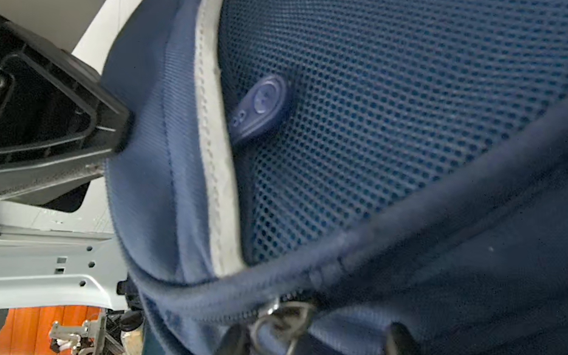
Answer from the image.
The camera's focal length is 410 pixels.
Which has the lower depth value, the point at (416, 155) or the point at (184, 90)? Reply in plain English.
It looks like the point at (416, 155) is nearer.
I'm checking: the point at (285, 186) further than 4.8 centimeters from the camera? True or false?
true
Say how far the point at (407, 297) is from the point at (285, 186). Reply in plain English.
The distance is about 3.7 centimeters.
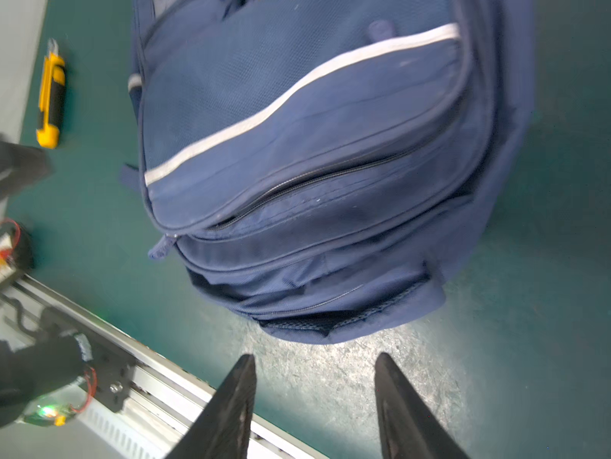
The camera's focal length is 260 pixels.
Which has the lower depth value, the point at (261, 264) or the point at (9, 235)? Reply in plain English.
It looks like the point at (261, 264) is nearer.
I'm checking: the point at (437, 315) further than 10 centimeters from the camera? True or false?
true
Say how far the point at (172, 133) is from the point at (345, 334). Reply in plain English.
The distance is about 19.7 centimeters.
